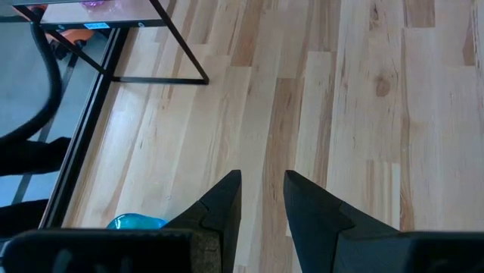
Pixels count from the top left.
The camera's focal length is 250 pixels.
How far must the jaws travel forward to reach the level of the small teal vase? 5.5 inches
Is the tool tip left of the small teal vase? no
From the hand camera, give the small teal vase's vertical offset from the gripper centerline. down 5.3 inches
